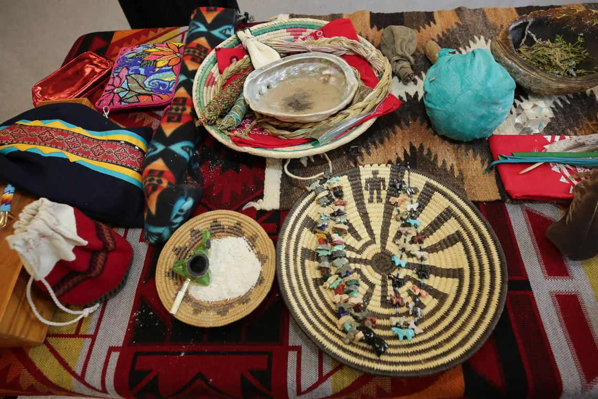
Prompt: How long is the fetish necklace located at (340, 265), as best you can tell, in meters? Just the number.
Response: 0.238

Prompt: how far is the turquoise cloth bundle located at (468, 94) from the large coiled basket located at (266, 34) in real life
Give it in meters. Just the number.
Response: 0.333

Prompt: Say the depth of the fetish necklace located at (340, 265). Give it in meters. Just the number.
Response: 0.527

